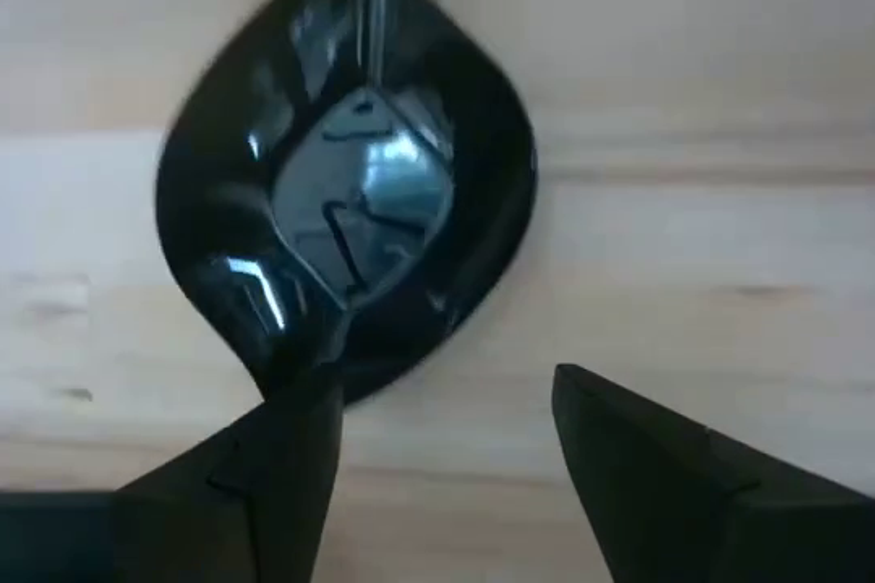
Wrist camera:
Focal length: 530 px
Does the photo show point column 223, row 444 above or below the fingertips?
Below.
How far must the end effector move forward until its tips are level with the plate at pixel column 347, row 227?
Roughly 24 millimeters.
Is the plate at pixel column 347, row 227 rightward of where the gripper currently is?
No.
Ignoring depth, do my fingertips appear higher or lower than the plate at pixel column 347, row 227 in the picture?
Lower.
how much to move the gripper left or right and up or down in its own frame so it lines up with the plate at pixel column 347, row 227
Left: 23 millimeters, up: 28 millimeters.
